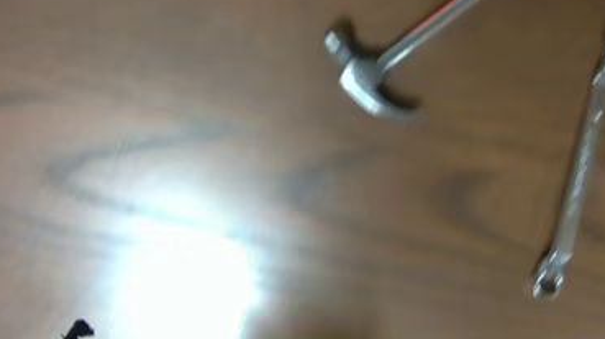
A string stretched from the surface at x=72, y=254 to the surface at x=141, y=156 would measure 7.8 centimetres.
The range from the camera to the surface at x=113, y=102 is 31.5 centimetres.
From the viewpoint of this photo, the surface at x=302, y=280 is 33.5 centimetres away.
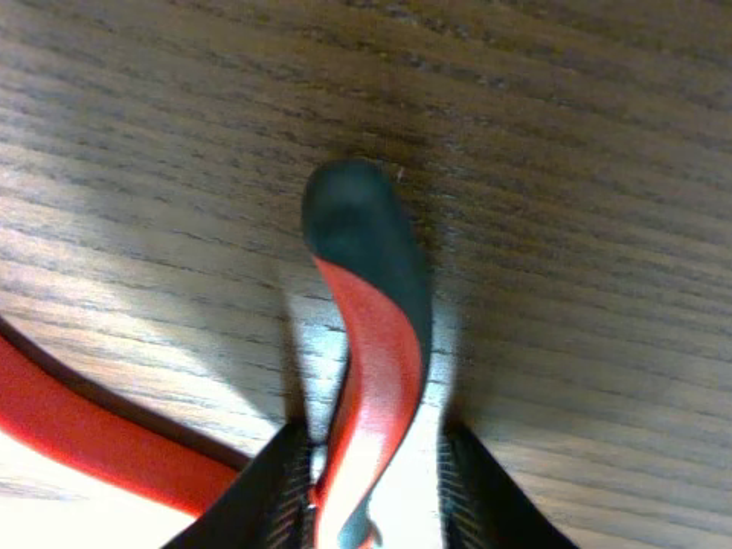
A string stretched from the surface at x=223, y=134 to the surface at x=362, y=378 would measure 4.0 centimetres.
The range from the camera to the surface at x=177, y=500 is 9.4 centimetres.
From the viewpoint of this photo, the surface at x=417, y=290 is 7.0 centimetres away.
